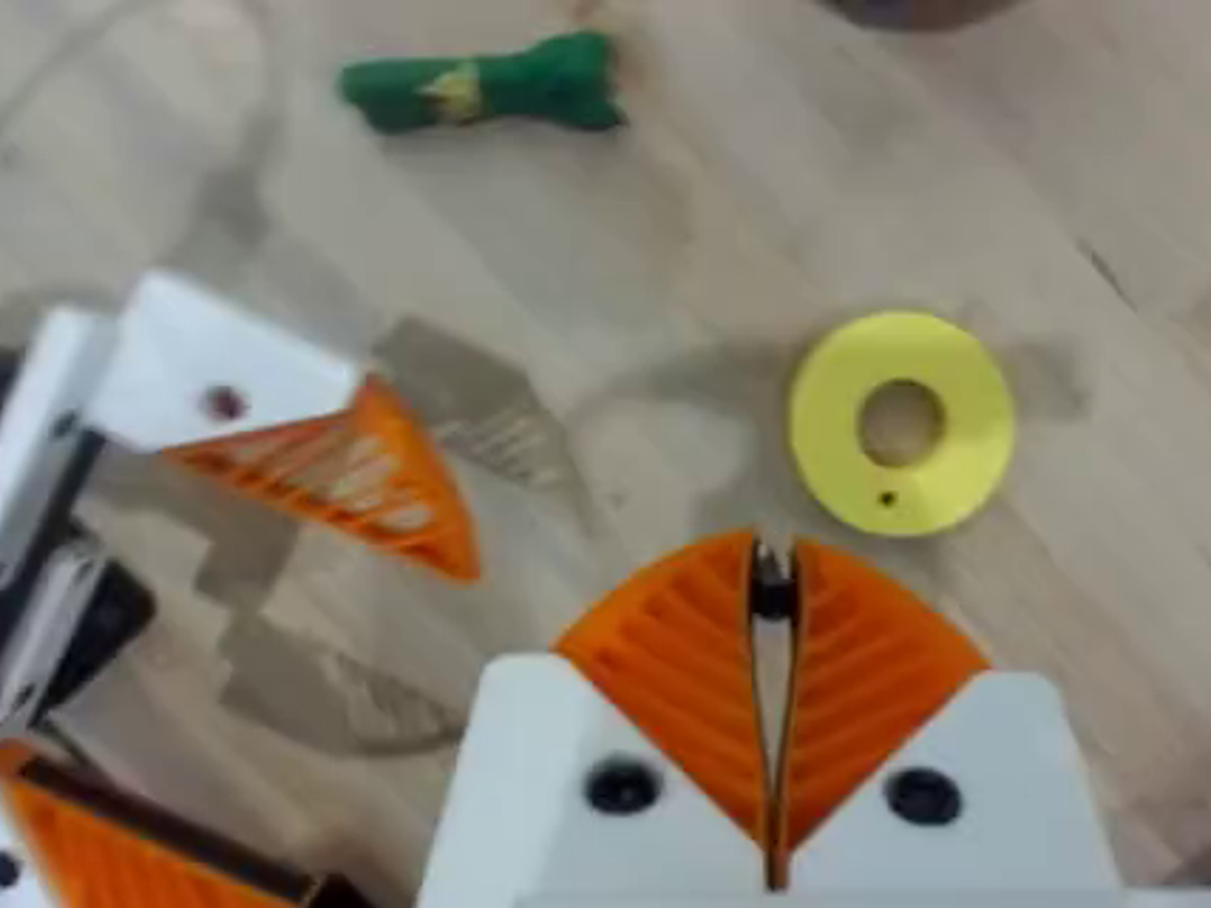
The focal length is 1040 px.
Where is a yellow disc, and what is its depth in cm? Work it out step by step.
Location: (914, 497)
Opposite edges: (789, 424), (1013, 424)
Size in the image = 1013 − 789 = 224 px
Physical size ≈ 8.9 cm
Depth = focal length × physical size ÷ size in the image = 1040 × 8.9 ÷ 224 = 41.3 cm
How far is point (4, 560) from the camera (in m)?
0.24
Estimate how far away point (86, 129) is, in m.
0.40
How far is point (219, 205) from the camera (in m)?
0.41
